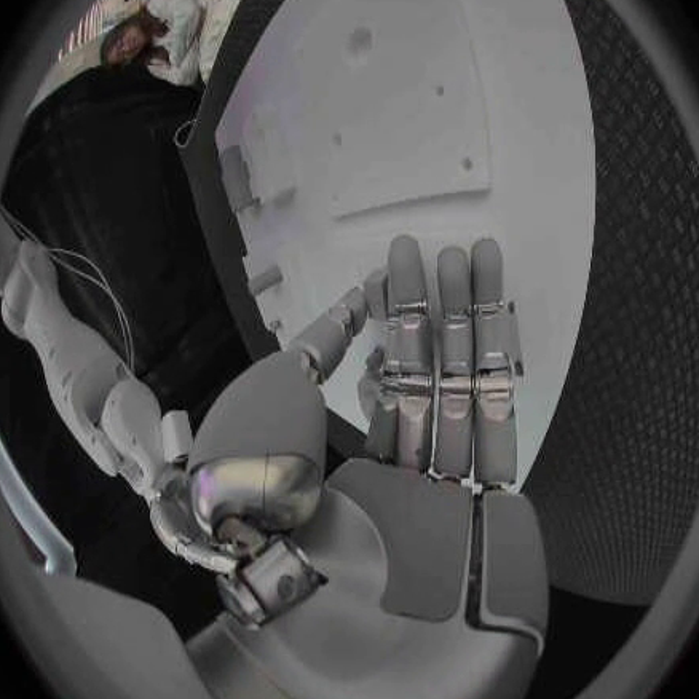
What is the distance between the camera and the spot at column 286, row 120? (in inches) Around 5.2 in.
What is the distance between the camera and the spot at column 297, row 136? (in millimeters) Around 134 mm.
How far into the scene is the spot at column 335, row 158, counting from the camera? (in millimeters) Around 119 mm.
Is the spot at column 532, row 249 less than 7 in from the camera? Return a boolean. True
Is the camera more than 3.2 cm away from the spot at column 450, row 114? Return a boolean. True
